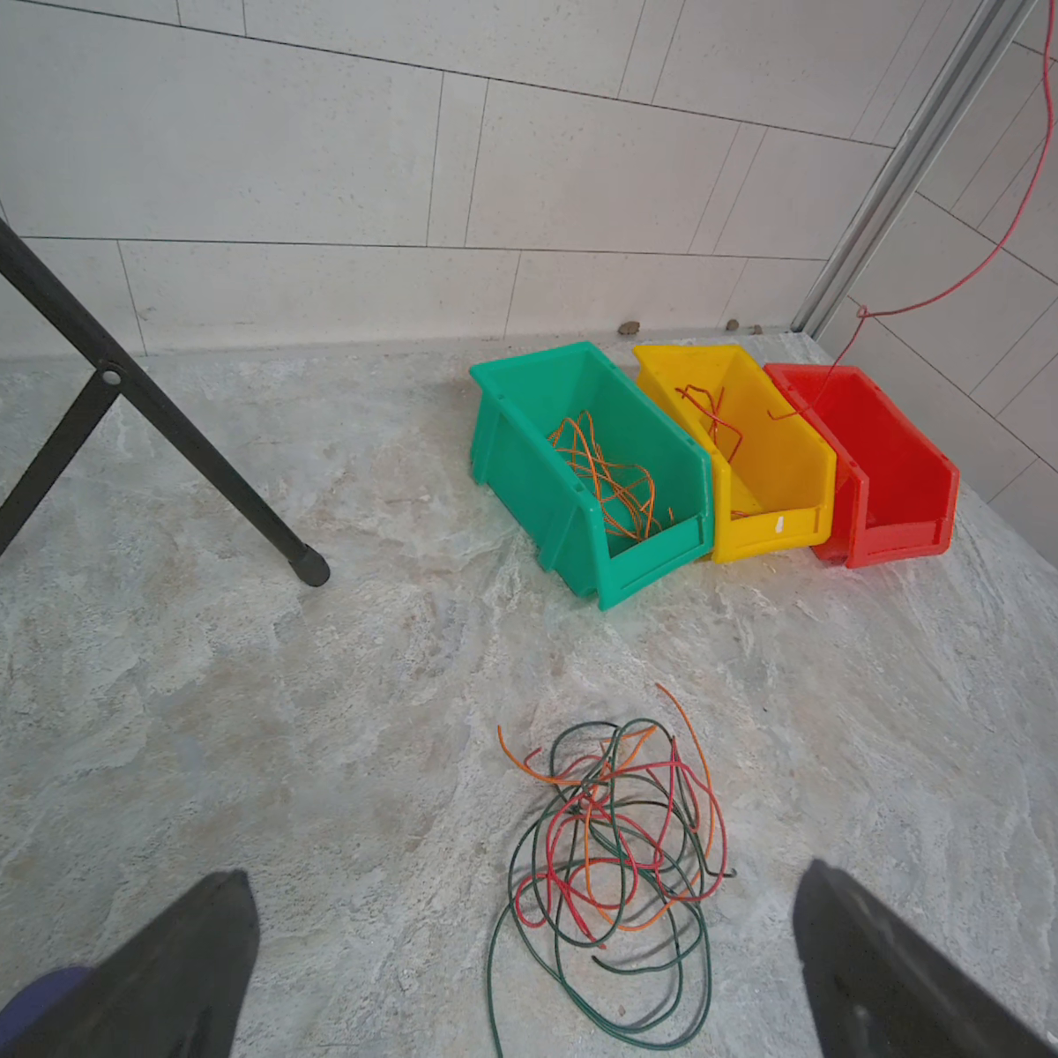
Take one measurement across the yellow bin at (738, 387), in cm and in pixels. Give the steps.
Actual size ≈ 18.3 cm
Edges: (707, 348), (791, 547)
Size in the image = √((791 - 707)² + (547 - 348)²) = 216 px
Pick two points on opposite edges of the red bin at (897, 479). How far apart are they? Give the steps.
Actual size ≈ 18.3 cm
Edges: (847, 367), (898, 558)
Size in the image = √((898 - 847)² + (558 - 367)²) = 198 px
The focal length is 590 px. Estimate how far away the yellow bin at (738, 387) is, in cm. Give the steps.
Distance from the camera = focal length · actual size / size in the image = 590 · 18.3 / 216 = 50.0 cm
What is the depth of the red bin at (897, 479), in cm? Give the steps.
Distance from the camera = focal length · actual size / size in the image = 590 · 18.3 / 198 = 54.5 cm
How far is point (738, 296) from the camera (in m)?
0.729
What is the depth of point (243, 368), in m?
0.472
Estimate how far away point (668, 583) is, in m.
0.447
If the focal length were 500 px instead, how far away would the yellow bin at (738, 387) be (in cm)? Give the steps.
Distance from the camera = focal length · actual size / size in the image = 500 · 18.3 / 216 = 42.4 cm
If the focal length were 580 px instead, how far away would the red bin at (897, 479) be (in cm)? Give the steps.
Distance from the camera = focal length · actual size / size in the image = 580 · 18.3 / 198 = 53.6 cm
